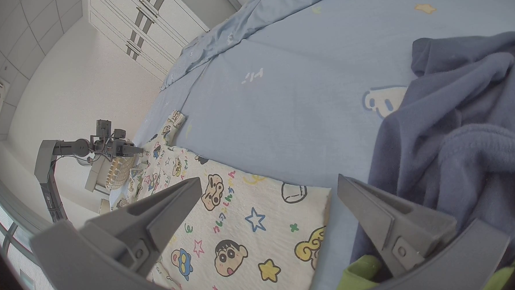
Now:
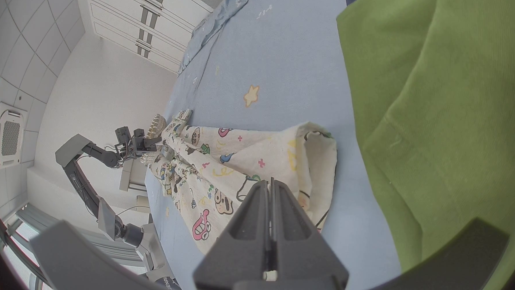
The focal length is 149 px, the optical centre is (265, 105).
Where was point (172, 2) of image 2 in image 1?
[168, 12]
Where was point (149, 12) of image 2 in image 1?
[144, 17]
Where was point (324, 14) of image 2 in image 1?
[328, 150]
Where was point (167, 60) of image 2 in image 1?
[155, 67]
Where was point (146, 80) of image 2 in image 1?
[130, 83]
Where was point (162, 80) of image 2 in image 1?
[146, 85]
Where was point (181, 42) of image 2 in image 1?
[171, 54]
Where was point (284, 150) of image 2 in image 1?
moved
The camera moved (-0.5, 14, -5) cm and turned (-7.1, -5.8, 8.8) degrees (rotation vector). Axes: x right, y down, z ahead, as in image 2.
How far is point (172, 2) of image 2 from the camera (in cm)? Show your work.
In image 1: (168, 12)
Lens distortion: too large to triangulate
Depth by eye ≈ 105.7 cm
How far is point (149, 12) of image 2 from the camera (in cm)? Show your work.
In image 1: (144, 17)
Lens distortion: too large to triangulate
Depth by eye ≈ 114.5 cm
